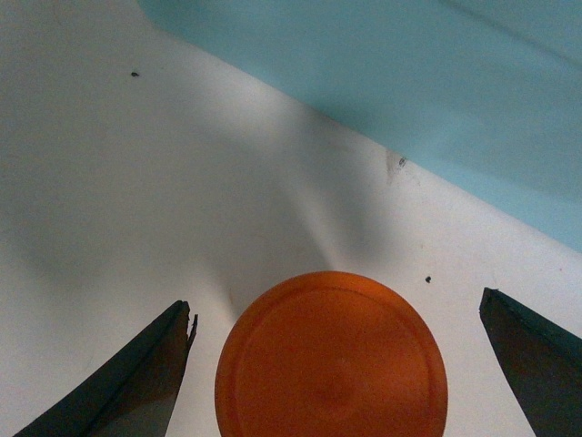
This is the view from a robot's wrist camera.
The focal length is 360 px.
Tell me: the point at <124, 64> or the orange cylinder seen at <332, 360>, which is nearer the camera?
orange cylinder seen at <332, 360>
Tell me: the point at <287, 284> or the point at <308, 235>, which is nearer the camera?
point at <287, 284>
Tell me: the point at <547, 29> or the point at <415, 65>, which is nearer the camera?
point at <547, 29>
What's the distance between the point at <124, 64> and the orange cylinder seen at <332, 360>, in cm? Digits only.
17.1
